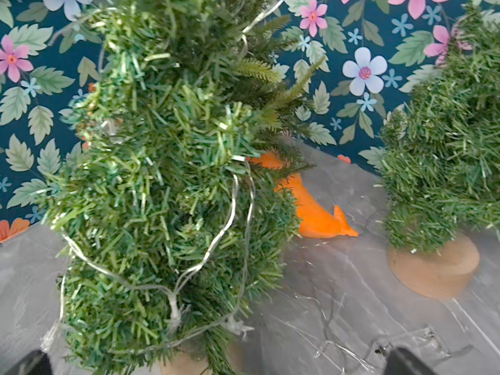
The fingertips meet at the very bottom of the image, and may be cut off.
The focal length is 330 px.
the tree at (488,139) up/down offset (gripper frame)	0.024 meters down
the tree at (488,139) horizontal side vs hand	right
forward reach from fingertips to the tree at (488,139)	0.235 meters
